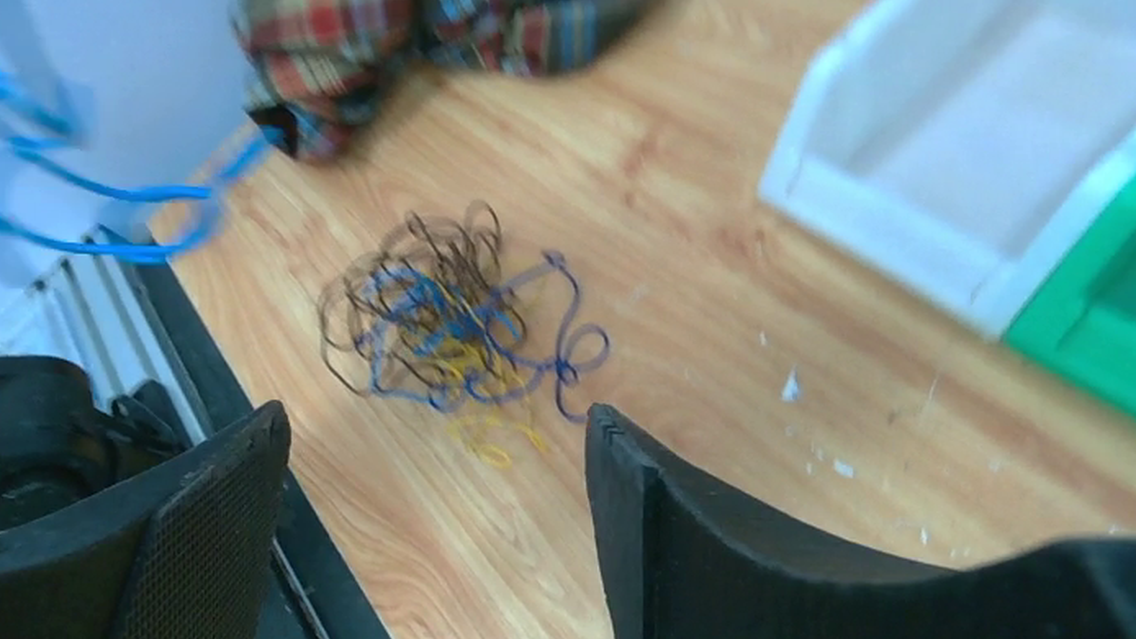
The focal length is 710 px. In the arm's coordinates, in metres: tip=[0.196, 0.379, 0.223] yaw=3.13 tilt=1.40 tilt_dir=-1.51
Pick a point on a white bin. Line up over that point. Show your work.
White bin: at (976, 122)
Spot straight below the gripper: (640, 588)
Gap right in the picture ≈ 0.190 m
Gap up in the picture ≈ 0.201 m
Picture right, in the arm's axes = (cos(yaw), sin(yaw)) = (cos(3.13), sin(3.13)) = (-1.000, 0.012)
Picture up, in the arm's axes = (-sin(yaw), cos(yaw)) = (-0.012, -1.000)
Move = gap right × picture right + gap up × picture up = 0.190 × (-1.000, 0.012) + 0.201 × (-0.012, -1.000) = (-0.192, -0.199) m
Target = tip + move = (0.196, 0.379) + (-0.192, -0.199) = (0.004, 0.180) m
Distance to move = √((-0.192)² + (-0.199)²) = 0.277 m
Lined up to begin with (within 0.02 m)? 0.277 ≥ 0.02, so no
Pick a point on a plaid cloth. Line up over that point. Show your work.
Plaid cloth: at (518, 7)
Spot straight below the gripper: (640, 588)
Gap right in the picture ≈ -0.029 m
Gap up in the picture ≈ 0.363 m
Picture right, in the arm's axes = (cos(yaw), sin(yaw)) = (cos(3.13), sin(3.13)) = (-1.000, 0.012)
Picture up, in the arm's axes = (-sin(yaw), cos(yaw)) = (-0.012, -1.000)
Move = gap right × picture right + gap up × picture up = -0.029 × (-1.000, 0.012) + 0.363 × (-0.012, -1.000) = (0.025, -0.363) m
Target = tip + move = (0.196, 0.379) + (0.025, -0.363) = (0.221, 0.016) m
Distance to move = √(0.025² + (-0.363)²) = 0.364 m
Lined up to begin with (within 0.02 m)? 0.364 ≥ 0.02, so no
